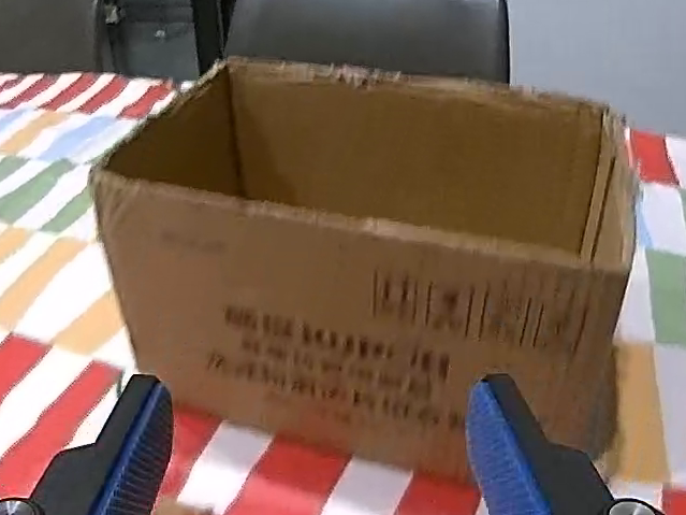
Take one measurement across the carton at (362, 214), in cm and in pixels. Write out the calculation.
Physical size ~ 20.5 cm
Edges: (336, 448), (379, 73)
Size in pixels = sqrt((379 - 336)**2 + (448 - 73)**2) = 377 px
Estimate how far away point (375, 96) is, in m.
0.37
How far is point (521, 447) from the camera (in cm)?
9.5
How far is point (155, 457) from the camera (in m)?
0.11
